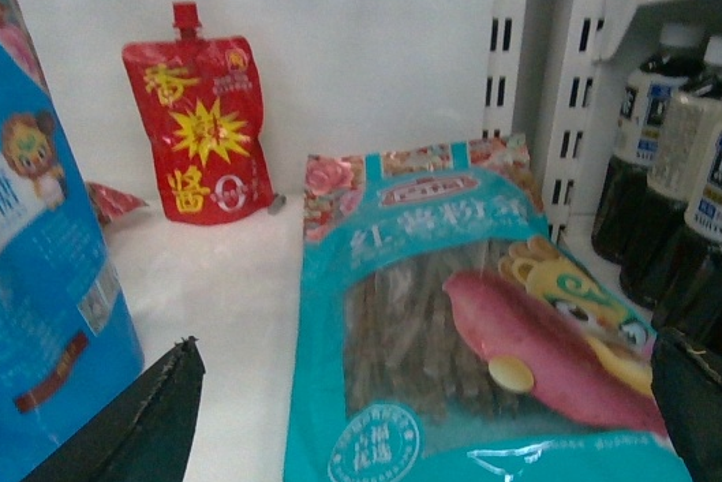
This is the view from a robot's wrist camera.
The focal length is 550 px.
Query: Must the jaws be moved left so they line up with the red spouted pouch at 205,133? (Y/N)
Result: Y
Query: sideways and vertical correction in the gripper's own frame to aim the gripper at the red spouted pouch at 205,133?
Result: 14.3 centimetres left and 8.0 centimetres down
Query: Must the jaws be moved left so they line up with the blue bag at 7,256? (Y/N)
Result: Y
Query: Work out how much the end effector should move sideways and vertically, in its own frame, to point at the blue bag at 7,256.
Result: 16.3 centimetres left and 5.2 centimetres down
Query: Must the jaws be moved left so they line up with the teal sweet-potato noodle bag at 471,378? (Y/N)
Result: N
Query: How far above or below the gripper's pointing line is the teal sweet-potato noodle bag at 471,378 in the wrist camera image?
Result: 11.3 centimetres down
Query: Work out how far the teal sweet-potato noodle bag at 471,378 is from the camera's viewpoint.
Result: 25.3 centimetres
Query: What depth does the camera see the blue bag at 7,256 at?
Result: 23.0 centimetres
